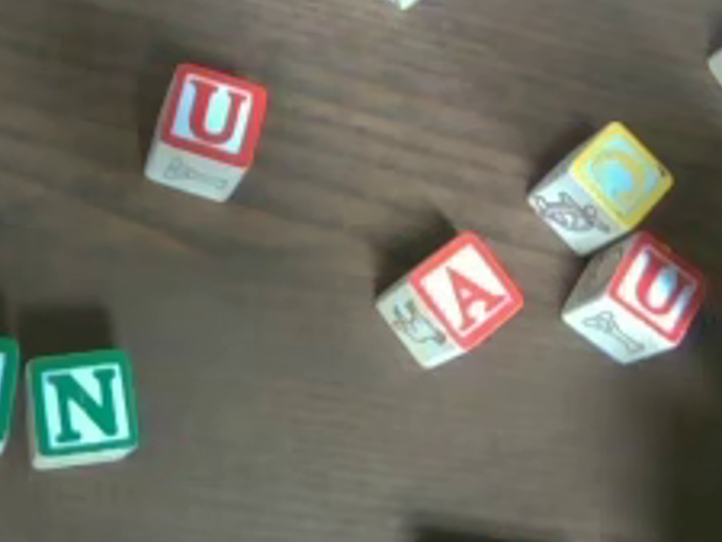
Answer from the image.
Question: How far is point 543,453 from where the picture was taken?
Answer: I'd estimate 37.0 centimetres.

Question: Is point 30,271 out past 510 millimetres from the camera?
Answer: No.

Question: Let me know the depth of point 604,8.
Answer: Roughly 43.7 centimetres from the viewpoint.

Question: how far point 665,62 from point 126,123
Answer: 22.0 centimetres or so.

